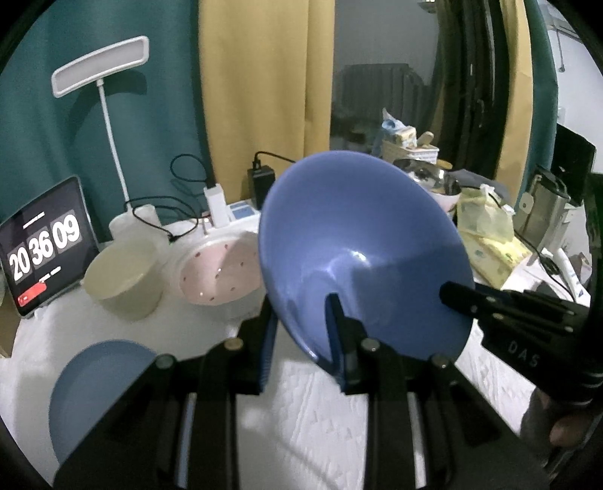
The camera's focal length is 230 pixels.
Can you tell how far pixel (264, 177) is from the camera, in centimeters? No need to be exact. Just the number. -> 36
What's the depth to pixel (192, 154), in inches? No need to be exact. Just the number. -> 15
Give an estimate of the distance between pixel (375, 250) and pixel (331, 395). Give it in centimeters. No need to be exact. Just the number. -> 14
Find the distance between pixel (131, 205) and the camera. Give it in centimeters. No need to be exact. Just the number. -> 33
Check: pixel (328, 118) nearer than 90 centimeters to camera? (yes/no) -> Yes
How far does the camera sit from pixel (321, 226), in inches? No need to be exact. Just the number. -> 7
